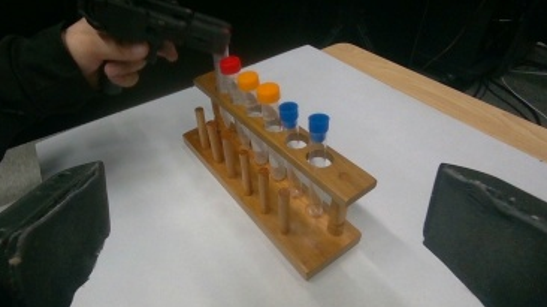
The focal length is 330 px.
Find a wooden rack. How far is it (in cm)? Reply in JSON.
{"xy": [311, 240], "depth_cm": 29.7}
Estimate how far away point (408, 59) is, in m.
1.442
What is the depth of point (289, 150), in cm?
28.5
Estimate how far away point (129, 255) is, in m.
0.320
